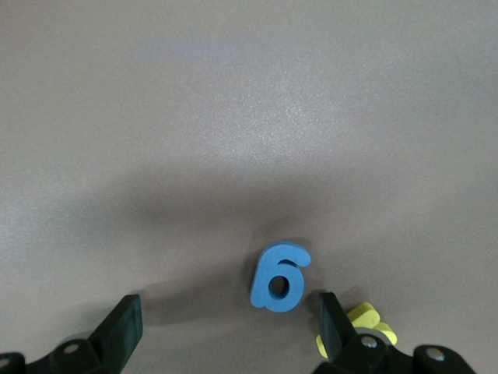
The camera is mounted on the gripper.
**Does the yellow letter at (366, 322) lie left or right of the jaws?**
right

